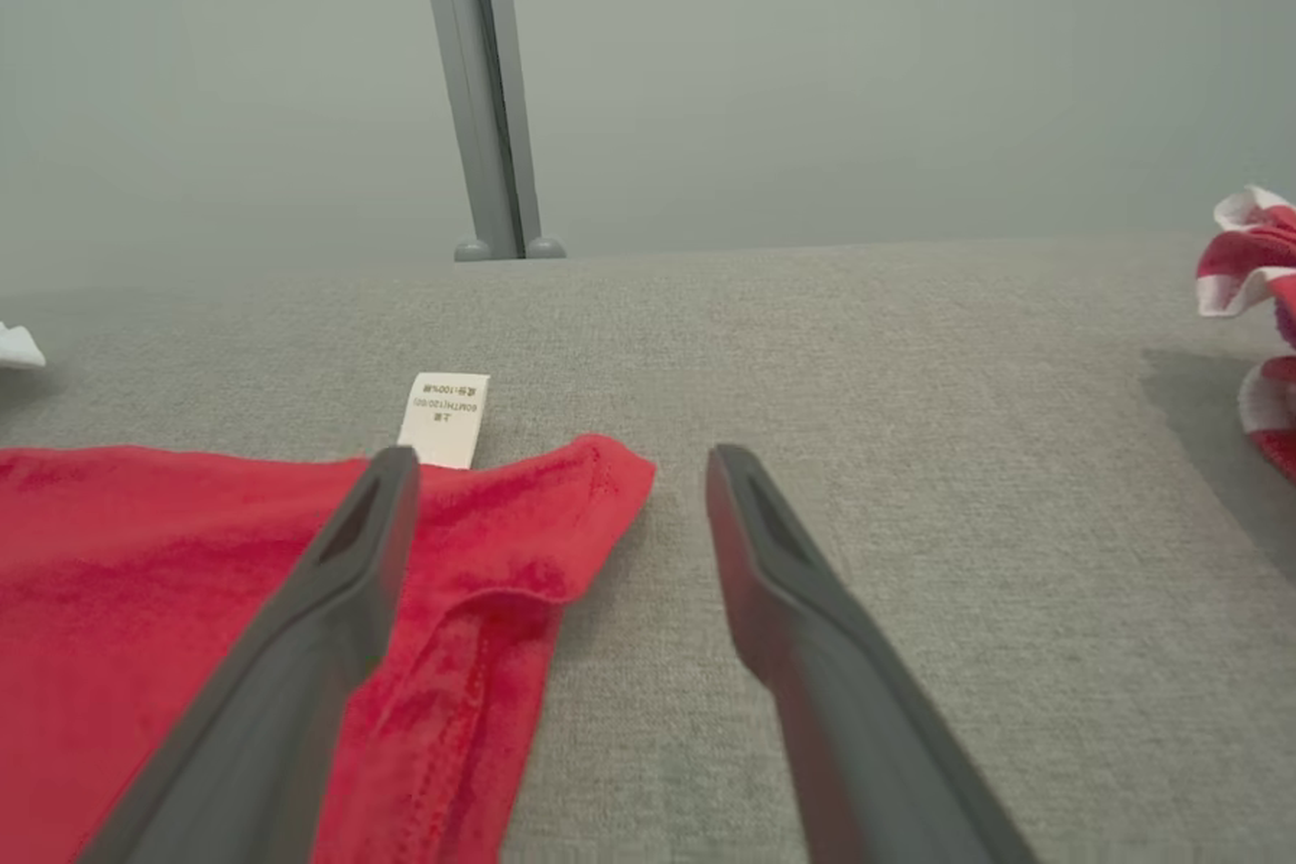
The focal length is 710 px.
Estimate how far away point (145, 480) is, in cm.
22.9
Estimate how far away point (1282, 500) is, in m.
0.189
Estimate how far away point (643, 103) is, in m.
0.622
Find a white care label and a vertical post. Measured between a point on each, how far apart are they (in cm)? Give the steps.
White care label: pixel (444, 416), depth ≈ 22.5 cm
Vertical post: pixel (480, 70), depth ≈ 63.4 cm
Gap across the image ≈ 30.2 cm
Depth gap = 63.4 - 22.5 = 40.9 cm
Distance = sqrt(gap across the image^2 + depth gap^2) = sqrt(30.2^2 + 40.9^2) = 50.8 cm
